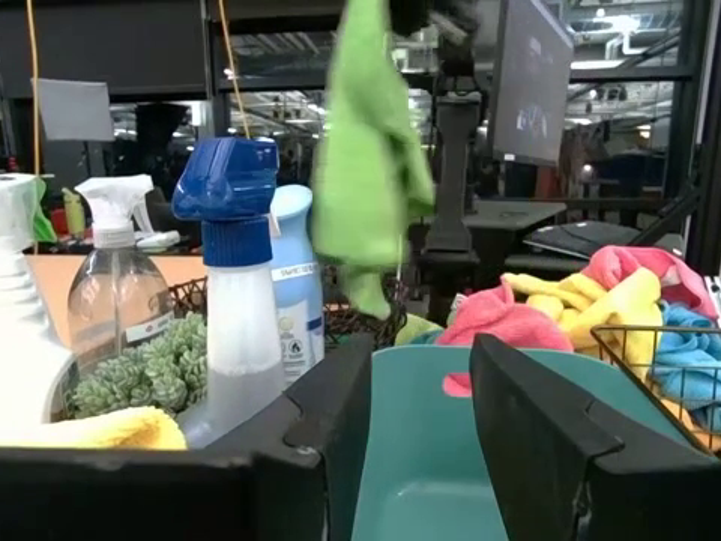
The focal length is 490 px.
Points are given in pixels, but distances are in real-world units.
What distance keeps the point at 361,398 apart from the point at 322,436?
2.2 cm

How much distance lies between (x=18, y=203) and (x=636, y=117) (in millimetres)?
4073

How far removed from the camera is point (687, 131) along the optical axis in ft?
11.17

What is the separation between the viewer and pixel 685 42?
336.8 cm

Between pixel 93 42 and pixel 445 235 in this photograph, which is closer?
pixel 445 235

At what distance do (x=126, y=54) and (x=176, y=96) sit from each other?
42.9 centimetres

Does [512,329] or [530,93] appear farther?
[530,93]

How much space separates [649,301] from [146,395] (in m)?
0.45

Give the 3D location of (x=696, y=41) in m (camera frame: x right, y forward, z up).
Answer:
(2.290, 3.276, 1.564)

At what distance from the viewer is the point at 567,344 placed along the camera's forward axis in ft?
1.38

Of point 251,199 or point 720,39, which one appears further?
point 720,39

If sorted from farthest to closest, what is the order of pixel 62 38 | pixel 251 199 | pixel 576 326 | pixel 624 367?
pixel 62 38 > pixel 576 326 > pixel 624 367 > pixel 251 199

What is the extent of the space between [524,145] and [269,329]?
112.1cm

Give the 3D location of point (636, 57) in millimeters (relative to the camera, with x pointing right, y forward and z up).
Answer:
(1983, 3462, 1530)

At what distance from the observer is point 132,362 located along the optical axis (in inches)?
13.57

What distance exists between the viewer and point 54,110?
3.38 m

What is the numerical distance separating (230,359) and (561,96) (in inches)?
56.72

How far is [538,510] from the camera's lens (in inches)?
2.80

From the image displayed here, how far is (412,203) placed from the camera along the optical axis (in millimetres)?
424

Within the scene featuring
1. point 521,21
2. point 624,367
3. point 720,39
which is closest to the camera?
point 624,367

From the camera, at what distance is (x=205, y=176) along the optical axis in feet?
0.69

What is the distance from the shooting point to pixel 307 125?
147.88 inches

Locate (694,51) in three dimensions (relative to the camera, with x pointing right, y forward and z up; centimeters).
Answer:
(229.7, 330.0, 150.3)
